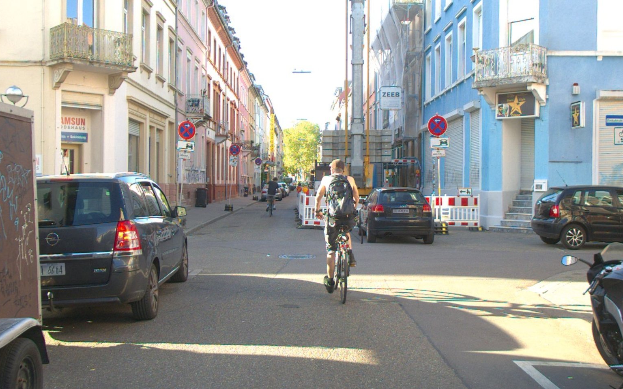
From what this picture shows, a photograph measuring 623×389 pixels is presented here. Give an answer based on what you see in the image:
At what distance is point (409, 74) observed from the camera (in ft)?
106

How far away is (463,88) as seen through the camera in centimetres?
2441

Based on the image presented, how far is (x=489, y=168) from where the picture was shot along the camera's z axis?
2092cm

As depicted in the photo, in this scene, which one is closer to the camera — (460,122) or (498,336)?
(498,336)

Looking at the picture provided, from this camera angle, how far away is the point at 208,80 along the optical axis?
1614 inches

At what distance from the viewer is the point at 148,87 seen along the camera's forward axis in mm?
25159

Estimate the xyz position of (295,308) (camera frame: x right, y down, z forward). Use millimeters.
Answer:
(-193, 1320, 7940)

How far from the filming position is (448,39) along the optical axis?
1066 inches

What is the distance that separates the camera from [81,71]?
19.8m

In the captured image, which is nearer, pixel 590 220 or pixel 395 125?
pixel 590 220

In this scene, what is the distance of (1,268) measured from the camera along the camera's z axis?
4276mm

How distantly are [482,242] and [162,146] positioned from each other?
1587 cm

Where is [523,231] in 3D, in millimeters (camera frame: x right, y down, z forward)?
(6286, 1058, 19422)

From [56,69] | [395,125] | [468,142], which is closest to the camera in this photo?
[56,69]

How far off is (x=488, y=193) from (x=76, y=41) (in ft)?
43.4

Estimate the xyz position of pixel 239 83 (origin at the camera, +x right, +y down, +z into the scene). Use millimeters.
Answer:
(-6672, -9869, 60745)

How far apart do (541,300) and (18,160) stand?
707 centimetres

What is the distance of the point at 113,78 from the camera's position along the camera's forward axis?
2021cm

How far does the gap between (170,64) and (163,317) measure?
2423 centimetres

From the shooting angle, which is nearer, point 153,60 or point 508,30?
point 508,30

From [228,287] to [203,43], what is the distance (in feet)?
101

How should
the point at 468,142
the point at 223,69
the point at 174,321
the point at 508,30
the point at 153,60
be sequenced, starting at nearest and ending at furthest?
1. the point at 174,321
2. the point at 508,30
3. the point at 468,142
4. the point at 153,60
5. the point at 223,69

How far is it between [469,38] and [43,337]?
21.6 meters
